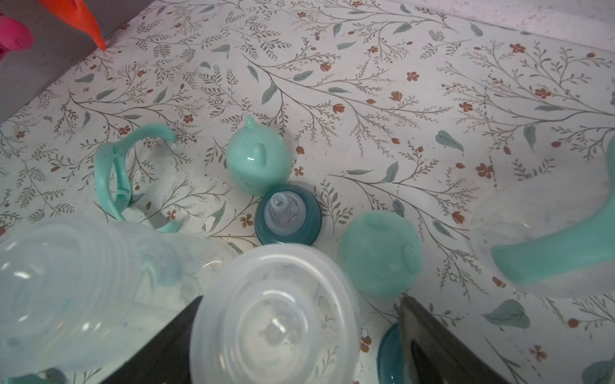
Input: Is the mint cap at pixel (258,157) found on the right side of the jaws from the camera's view?
Output: no
Input: How far forward, along the gripper's axis, is the mint cap at pixel (258,157) from the tips of the jaws in metres?
Output: 0.129 metres
Input: Depth reading at the teal collar at pixel (288,215) in metres?
Output: 0.196 metres
Input: I'd like to know the vertical offset, gripper frame, from my fingers' line to the mint cap at pixel (258,157). (in metres)
Output: 0.022 metres up
Input: Looking at the image, is the teal collar at pixel (288,215) situated on the gripper's left or right?
Output: left
